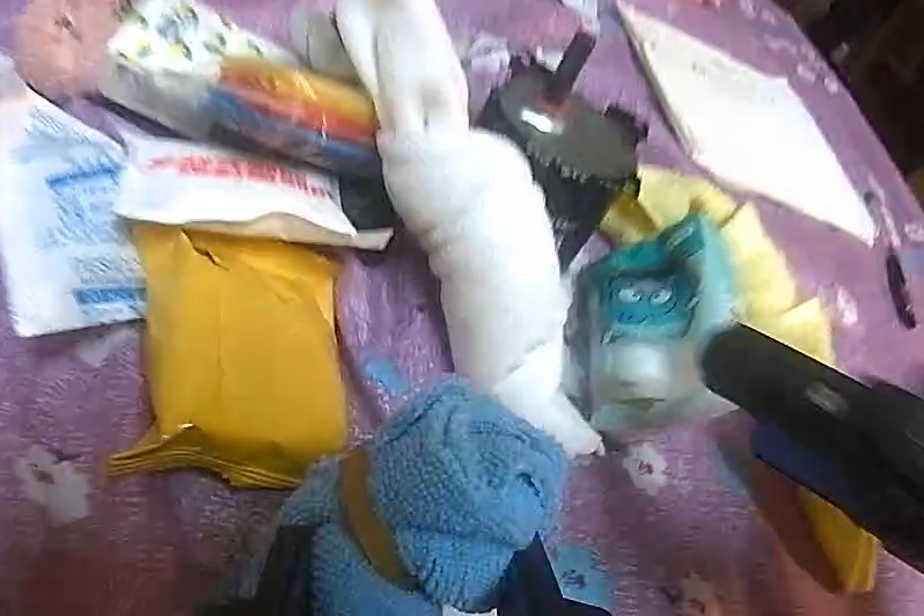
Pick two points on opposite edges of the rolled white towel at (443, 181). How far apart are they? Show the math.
True size ~ 4.3 cm
Edges: (392, 201), (521, 152)
Size in the image = sqrt((521 - 392)**2 + (201 - 152)**2) = 138 px
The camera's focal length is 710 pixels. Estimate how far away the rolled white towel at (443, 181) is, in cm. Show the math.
Distance from the camera = focal length * true size / size in the image = 710 * 4.3 / 138 = 22.1 cm
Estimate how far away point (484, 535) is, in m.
0.108
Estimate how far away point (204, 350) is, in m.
0.164
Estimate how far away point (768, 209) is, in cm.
36.6
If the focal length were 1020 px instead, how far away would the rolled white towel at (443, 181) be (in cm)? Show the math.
Distance from the camera = focal length * true size / size in the image = 1020 * 4.3 / 138 = 31.8 cm
